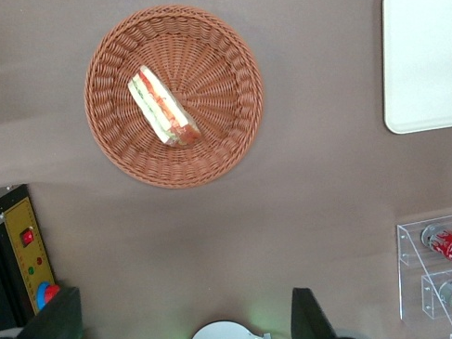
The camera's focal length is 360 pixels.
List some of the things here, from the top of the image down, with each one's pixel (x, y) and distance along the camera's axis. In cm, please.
- round wicker basket: [204, 62], 61.6 cm
- wrapped sandwich: [170, 122], 53.4 cm

